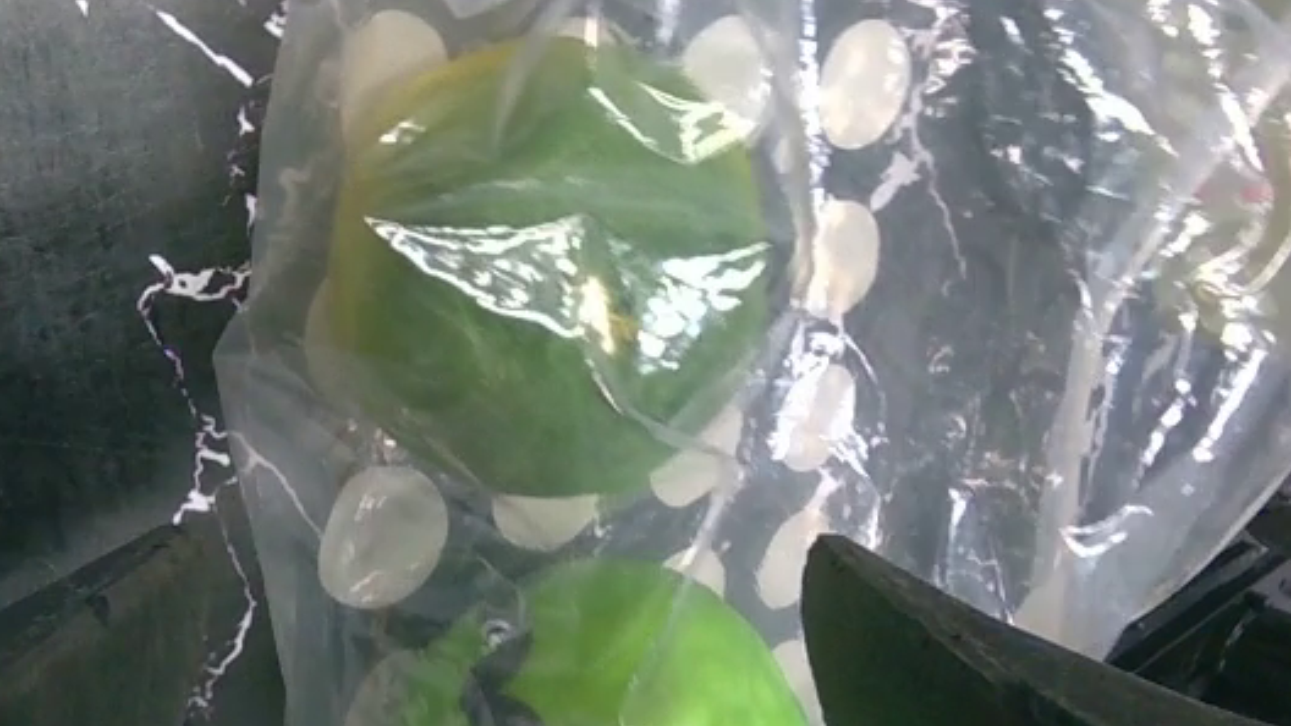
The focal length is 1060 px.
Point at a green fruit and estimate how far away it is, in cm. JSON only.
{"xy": [553, 253], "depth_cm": 14.1}
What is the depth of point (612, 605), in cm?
18.4
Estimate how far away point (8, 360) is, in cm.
15.9
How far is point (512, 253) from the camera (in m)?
0.140
